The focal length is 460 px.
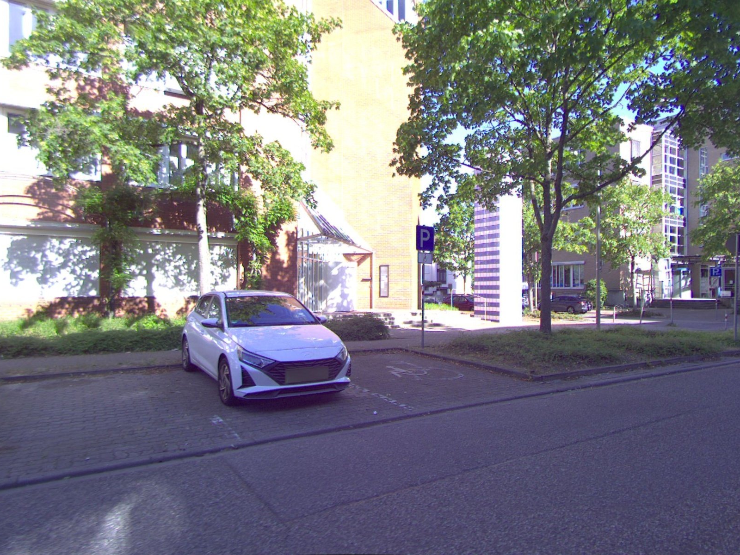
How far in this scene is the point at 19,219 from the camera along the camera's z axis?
1335 centimetres

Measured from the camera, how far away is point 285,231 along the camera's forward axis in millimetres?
18133

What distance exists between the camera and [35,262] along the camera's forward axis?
1393 cm

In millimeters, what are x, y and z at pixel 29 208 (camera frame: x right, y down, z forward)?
(-10488, -2046, 13651)

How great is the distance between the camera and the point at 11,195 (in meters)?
13.4

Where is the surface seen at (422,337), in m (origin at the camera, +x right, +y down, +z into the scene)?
(1.50, 1.67, 13.12)

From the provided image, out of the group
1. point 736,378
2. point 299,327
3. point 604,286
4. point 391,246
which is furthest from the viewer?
point 604,286

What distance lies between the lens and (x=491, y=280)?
23.0m

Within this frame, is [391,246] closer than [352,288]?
No

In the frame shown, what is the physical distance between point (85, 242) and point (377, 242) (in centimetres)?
1405

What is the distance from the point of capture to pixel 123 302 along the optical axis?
1507cm

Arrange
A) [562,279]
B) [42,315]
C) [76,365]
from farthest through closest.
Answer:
1. [562,279]
2. [42,315]
3. [76,365]

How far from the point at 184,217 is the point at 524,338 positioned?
39.9 ft

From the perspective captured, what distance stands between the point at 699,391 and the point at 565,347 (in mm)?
2565

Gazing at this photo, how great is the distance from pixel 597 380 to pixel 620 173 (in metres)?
6.15

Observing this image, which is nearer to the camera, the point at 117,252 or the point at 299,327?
the point at 299,327

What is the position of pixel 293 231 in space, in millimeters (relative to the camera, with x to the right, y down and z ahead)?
(-3101, -1773, 18390)

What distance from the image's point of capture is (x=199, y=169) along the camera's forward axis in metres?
11.7

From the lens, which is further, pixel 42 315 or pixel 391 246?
pixel 391 246

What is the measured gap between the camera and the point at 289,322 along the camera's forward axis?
21.3 feet

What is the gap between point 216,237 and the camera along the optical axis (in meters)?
16.8

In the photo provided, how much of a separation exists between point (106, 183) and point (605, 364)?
1513cm

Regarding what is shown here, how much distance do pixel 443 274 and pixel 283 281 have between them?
58.5 metres
